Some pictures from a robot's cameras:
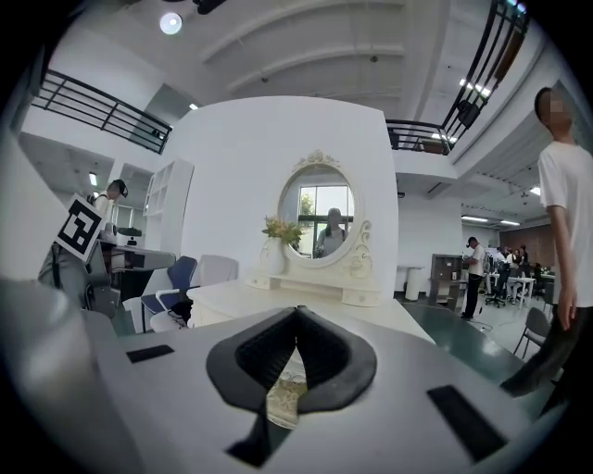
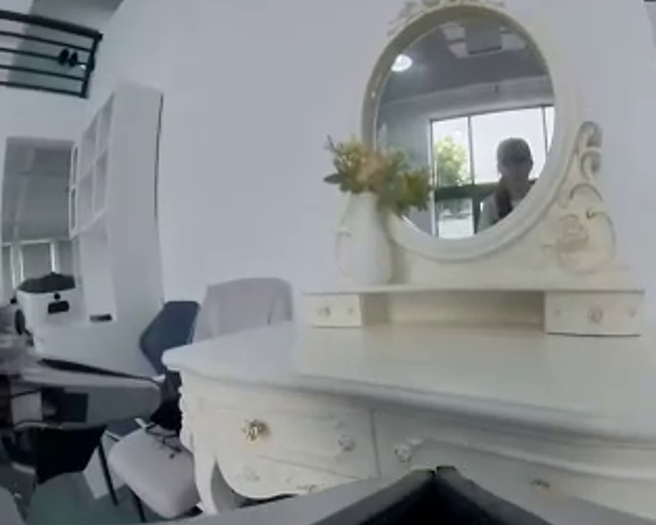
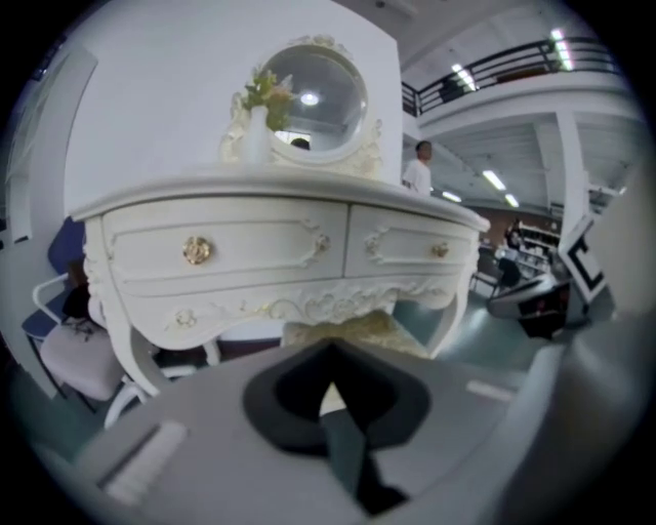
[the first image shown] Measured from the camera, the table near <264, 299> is 59 cm away.
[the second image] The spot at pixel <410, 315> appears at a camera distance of 69 cm.
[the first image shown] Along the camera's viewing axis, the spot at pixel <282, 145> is 91 cm out.
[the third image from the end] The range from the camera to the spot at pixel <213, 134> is 130 cm.
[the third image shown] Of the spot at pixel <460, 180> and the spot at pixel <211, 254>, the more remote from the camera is the spot at pixel <460, 180>.
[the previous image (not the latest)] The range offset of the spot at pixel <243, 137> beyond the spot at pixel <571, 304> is 74 cm.
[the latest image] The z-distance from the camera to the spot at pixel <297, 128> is 47 cm.
